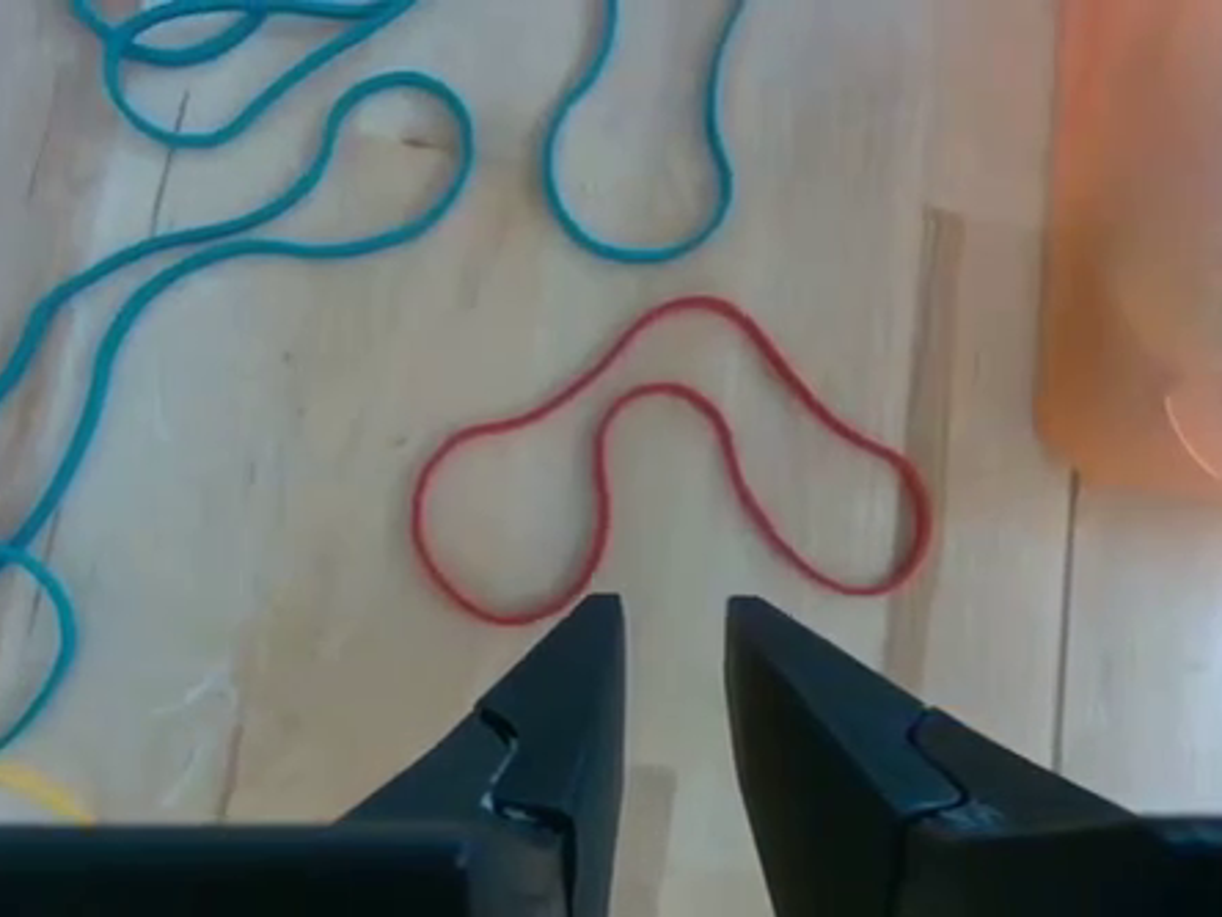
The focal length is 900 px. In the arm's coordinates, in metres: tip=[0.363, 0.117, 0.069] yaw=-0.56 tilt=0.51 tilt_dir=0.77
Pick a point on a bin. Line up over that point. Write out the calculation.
Bin: pixel (1165, 304)
Spot straight below the gripper: (610, 630)
Gap right in the image ≈ 0.102 m
Gap up in the image ≈ 0.062 m
Image right, in the arm's axes = (cos(yaw), sin(yaw)) = (cos(-0.56), sin(-0.56)) = (0.847, -0.531)
Image up, in the arm's axes = (-sin(yaw), cos(yaw)) = (0.531, 0.847)
Move = gap right × image right + gap up × image up = 0.102 × (0.847, -0.531) + 0.062 × (0.531, 0.847) = (0.119, -0.002) m
Goal = tip + move = (0.363, 0.117) + (0.119, -0.002) = (0.482, 0.115) m
Distance to move = √(0.119² + (-0.002)²) = 0.119 m
Lined up before the move (within 0.02 m)? 0.119 ≥ 0.02, so no
